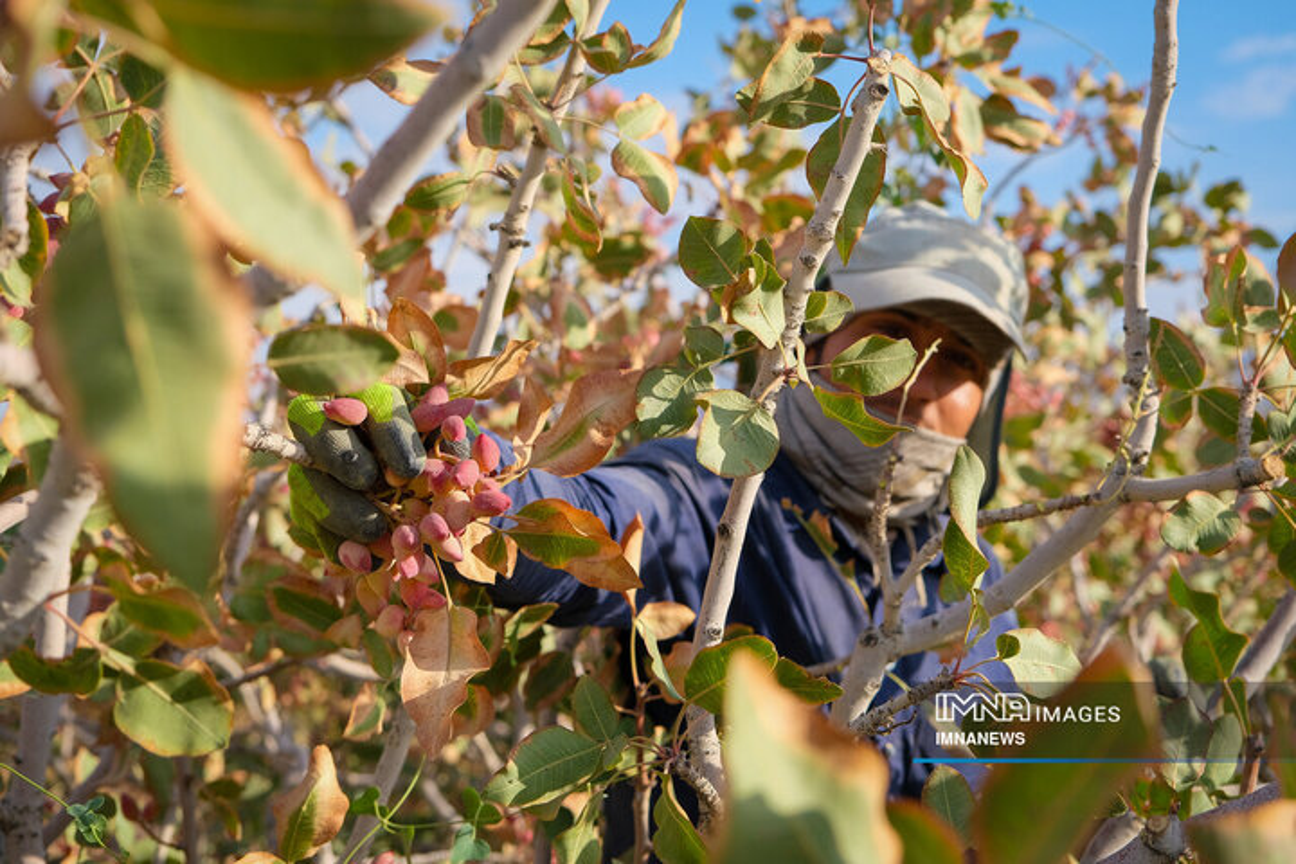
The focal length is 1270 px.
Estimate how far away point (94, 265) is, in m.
0.45
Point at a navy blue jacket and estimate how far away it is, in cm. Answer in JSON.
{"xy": [765, 573], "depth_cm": 137.0}
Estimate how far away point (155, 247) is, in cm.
44.7
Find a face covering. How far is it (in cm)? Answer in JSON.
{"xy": [863, 463], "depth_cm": 136.8}
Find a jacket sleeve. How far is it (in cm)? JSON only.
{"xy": [618, 504], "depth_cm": 117.7}
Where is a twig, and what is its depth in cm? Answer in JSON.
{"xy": [767, 386], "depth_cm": 80.2}
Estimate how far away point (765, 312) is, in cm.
76.7
